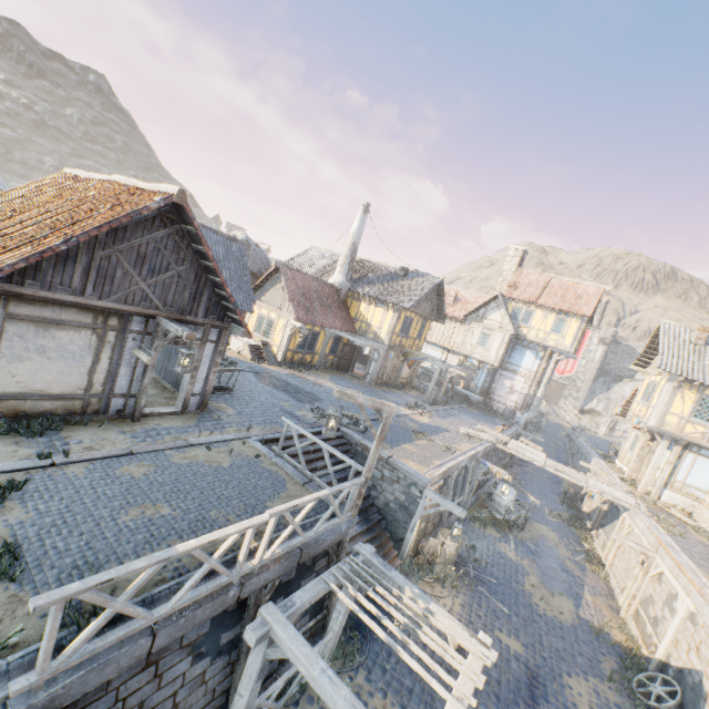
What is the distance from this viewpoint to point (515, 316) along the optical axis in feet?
99.9

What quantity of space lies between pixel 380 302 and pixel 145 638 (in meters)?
22.5

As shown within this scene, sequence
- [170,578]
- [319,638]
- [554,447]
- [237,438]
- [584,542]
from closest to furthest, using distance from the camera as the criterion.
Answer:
[170,578] < [319,638] < [237,438] < [584,542] < [554,447]

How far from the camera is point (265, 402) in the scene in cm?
1443

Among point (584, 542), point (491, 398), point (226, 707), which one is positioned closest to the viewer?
point (226, 707)

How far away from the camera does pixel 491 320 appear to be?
31359mm

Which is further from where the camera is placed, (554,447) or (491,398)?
(554,447)

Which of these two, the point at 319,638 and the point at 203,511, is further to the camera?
the point at 319,638

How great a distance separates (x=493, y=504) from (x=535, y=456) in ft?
12.5

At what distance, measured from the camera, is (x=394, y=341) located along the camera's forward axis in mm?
25469

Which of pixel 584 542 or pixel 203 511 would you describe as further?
pixel 584 542

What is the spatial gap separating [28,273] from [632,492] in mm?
27271

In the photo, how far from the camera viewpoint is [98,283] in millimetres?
7855

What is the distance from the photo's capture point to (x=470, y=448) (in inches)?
700

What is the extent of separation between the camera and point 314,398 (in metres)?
17.3

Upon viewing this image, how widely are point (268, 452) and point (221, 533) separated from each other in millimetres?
5370

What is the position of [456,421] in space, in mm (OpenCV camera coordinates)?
(6653, 4351, 23016)

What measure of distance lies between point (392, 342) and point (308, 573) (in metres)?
18.7

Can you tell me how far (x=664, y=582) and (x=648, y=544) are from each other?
1906mm

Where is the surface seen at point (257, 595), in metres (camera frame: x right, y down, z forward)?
(-1.75, 4.34, 6.39)

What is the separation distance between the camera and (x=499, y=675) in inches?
381

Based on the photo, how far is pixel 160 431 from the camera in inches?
376

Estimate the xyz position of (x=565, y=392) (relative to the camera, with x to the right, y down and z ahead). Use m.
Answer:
(34.88, 6.32, 58.59)
